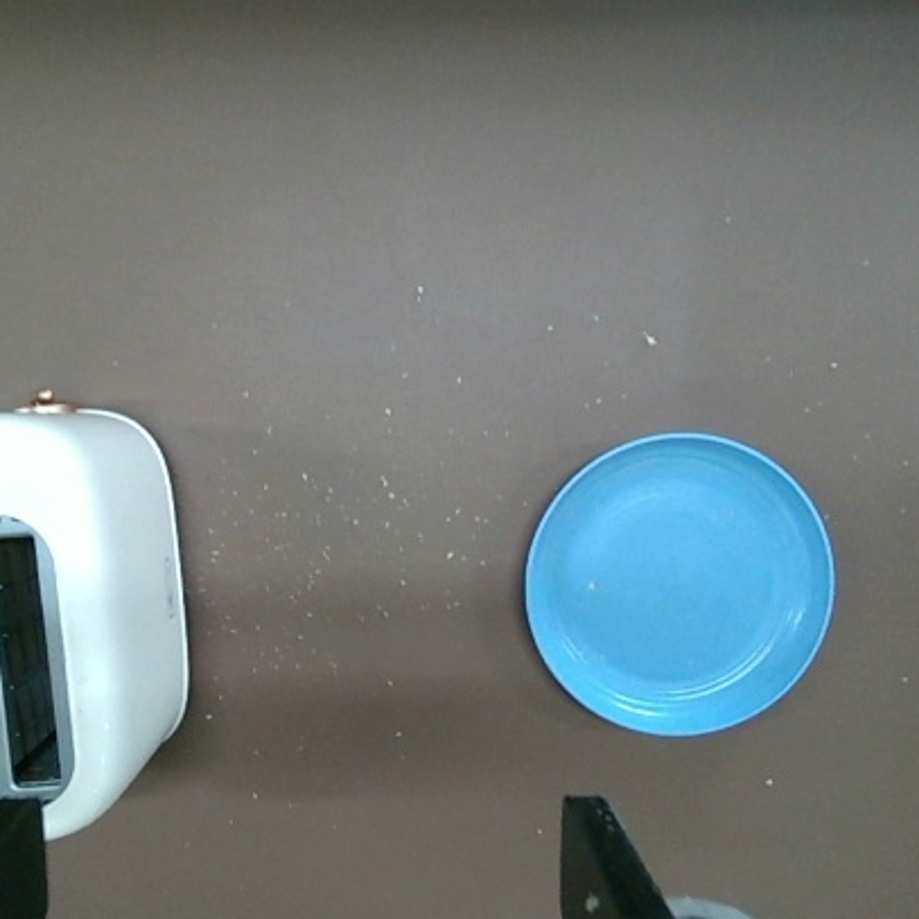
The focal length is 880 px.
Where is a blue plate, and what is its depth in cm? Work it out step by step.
Pixel: (683, 583)
Edge pixels: (570, 694), (788, 475)
Size in the image = √((788 − 570)² + (694 − 475)²) = 309 px
True size ≈ 19.9 cm
Distance = focal length × true size / size in the image = 880 × 19.9 / 309 = 56.7 cm
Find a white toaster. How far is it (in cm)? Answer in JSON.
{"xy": [118, 588], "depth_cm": 45.6}
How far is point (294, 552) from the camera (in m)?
0.592
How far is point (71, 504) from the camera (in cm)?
43.2
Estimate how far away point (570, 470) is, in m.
0.584
